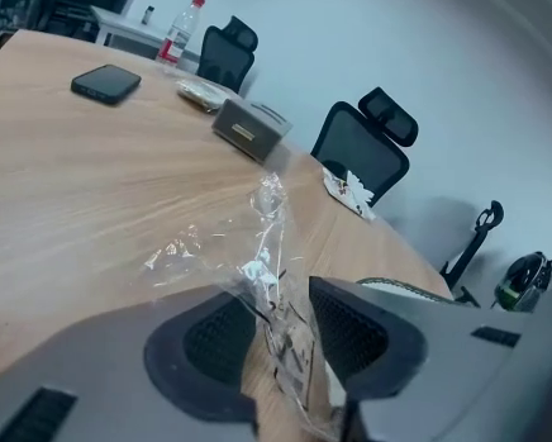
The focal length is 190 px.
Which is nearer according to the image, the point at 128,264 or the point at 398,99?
the point at 128,264

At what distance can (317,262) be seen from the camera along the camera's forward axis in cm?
23.1

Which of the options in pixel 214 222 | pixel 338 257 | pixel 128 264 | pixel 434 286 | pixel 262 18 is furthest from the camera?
pixel 262 18

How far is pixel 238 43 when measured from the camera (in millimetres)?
1041

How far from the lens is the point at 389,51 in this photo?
2.936 feet

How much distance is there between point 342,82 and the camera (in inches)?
44.59

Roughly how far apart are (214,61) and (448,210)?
78.27 inches

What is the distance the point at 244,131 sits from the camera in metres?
0.296

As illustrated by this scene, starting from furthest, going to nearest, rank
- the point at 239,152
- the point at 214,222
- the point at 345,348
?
the point at 239,152, the point at 214,222, the point at 345,348

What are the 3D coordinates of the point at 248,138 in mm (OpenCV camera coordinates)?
(-47, -137, 299)

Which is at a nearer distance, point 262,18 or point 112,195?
point 112,195

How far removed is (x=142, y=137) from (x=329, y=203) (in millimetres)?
358

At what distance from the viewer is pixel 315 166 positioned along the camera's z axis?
570mm

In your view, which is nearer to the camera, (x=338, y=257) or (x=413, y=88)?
(x=338, y=257)

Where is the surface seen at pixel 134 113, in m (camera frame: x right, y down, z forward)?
(-0.200, -0.141, 0.205)

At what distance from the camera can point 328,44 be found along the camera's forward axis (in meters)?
1.058

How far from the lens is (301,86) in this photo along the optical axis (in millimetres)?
1271

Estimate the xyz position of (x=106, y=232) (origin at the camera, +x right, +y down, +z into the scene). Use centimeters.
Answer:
(-11.5, 1.2, 10.9)

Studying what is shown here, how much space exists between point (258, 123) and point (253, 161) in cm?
6.7

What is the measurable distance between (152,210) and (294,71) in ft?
5.394

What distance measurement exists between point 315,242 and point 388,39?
1609 millimetres

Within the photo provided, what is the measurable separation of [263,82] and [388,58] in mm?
1029

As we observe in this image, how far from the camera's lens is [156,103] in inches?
10.18
